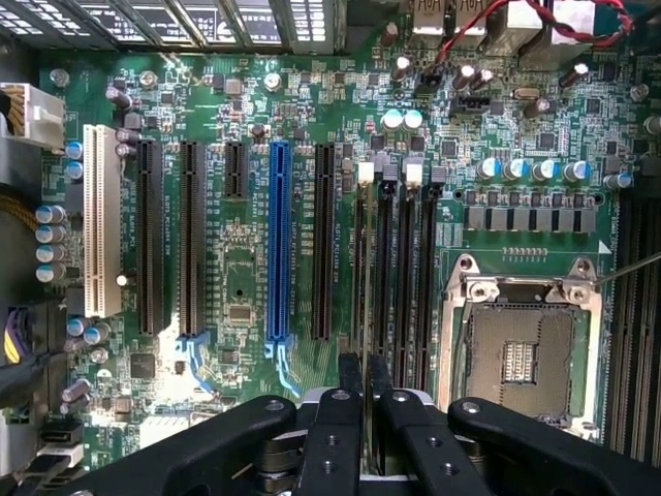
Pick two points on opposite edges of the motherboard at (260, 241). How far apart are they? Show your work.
Real span: about 26.7 cm
Opposite edges: (62, 252), (616, 223)
Apparent span = sqrt((616 - 62)^2 + (252 - 223)^2) = 555 px
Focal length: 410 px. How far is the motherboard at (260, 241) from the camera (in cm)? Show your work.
Distance = focal length * real span / apparent span = 410 * 26.7 / 555 = 19.7 cm
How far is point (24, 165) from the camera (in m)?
0.187
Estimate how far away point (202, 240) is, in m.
0.193
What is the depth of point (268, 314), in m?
0.189
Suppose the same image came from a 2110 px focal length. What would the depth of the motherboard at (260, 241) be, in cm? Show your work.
Distance = focal length * real span / apparent span = 2110 * 26.7 / 555 = 101.5 cm
